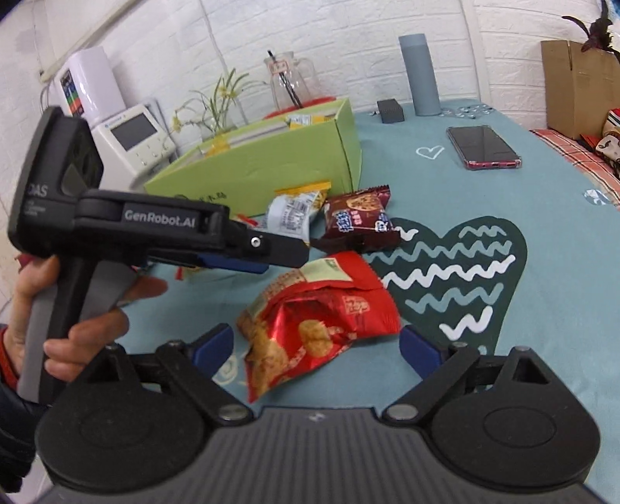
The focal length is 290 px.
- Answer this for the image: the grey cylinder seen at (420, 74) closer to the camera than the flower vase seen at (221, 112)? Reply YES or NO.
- YES
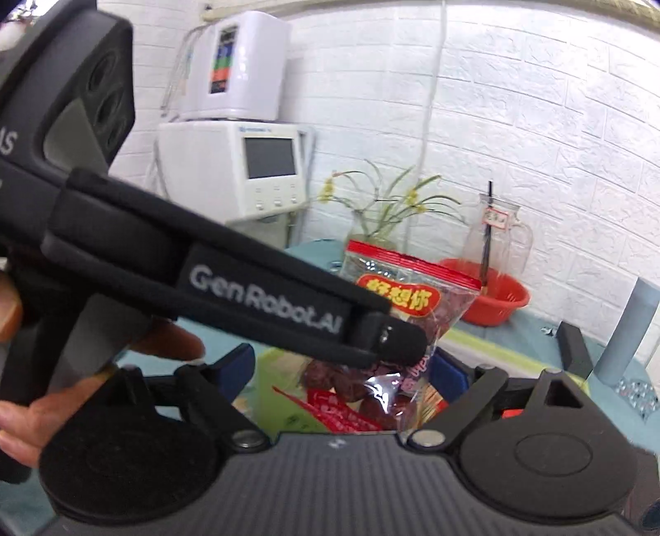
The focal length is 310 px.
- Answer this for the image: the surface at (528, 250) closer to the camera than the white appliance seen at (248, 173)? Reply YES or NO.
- YES
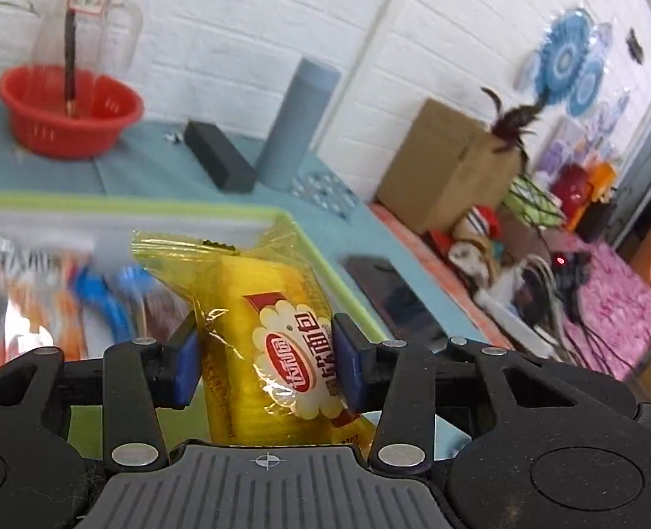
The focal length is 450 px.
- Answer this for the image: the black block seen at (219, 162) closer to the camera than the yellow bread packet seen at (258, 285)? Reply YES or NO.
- NO
